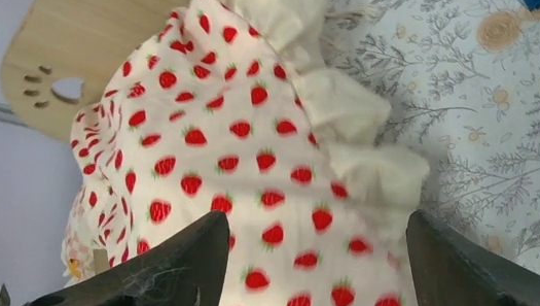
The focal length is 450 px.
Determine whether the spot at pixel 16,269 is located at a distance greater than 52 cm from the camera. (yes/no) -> yes
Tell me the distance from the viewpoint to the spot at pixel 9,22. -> about 72.4 cm
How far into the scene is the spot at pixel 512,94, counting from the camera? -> about 37.4 cm
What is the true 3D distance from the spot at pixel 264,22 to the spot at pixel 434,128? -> about 18.9 cm
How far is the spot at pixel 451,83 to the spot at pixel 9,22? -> about 65.8 cm
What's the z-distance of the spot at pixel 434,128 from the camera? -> about 42.1 cm
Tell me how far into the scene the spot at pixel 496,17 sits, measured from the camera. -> about 40.0 cm
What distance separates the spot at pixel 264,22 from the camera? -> about 40.2 cm
